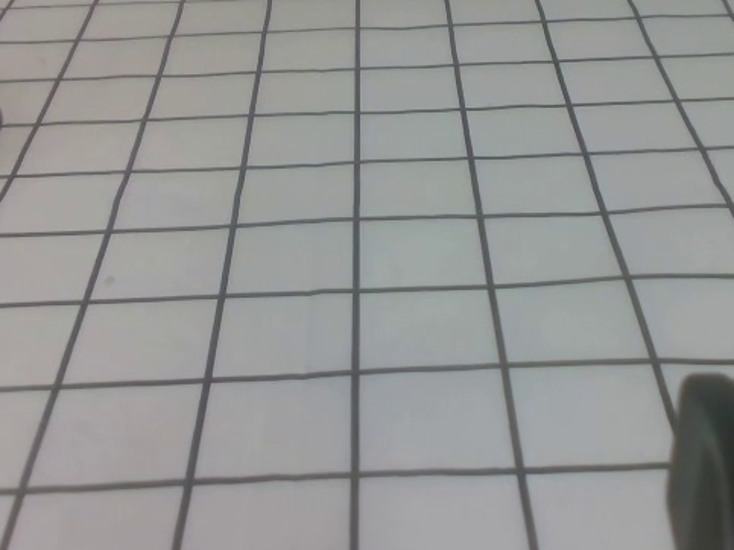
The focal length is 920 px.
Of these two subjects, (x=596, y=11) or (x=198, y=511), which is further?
(x=596, y=11)

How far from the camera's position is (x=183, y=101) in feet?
1.41

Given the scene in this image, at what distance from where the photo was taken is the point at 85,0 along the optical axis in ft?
1.68

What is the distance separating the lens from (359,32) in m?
0.47

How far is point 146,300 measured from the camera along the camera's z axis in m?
0.33

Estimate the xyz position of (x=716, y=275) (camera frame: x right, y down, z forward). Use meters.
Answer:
(0.125, 0.000, 0.326)

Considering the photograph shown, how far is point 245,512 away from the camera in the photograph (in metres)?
0.26

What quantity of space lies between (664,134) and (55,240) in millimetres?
255

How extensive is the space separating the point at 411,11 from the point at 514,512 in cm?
31.0

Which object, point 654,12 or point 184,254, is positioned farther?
point 654,12

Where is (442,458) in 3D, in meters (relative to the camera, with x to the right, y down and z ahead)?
(0.023, 0.055, 0.273)

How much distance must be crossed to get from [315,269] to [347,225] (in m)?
0.03

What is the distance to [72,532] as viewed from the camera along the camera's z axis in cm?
26.2

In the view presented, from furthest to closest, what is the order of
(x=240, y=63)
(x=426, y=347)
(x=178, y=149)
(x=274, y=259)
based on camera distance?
(x=240, y=63), (x=178, y=149), (x=274, y=259), (x=426, y=347)

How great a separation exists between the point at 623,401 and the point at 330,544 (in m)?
0.10

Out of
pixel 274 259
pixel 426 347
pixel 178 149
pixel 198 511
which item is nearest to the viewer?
pixel 198 511

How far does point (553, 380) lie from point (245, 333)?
0.10 m

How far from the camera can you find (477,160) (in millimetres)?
385

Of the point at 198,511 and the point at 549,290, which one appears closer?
the point at 198,511

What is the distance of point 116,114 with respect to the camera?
424mm

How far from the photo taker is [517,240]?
13.59 inches

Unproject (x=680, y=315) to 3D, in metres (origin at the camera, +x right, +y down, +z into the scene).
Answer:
(0.107, 0.014, 0.312)

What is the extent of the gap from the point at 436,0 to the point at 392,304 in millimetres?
238
